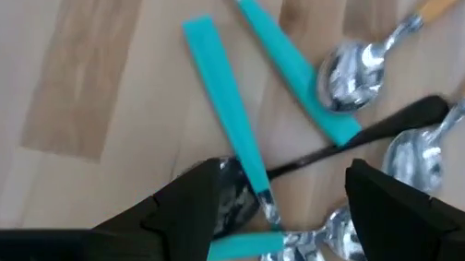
In a sideways sweep starting at the far right edge of the camera view, does the gripper line up with the teal handle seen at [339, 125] before or after its current spot? Before.
In a per-half count of items, which half's total, right or left, does the teal handle not add to? Left.
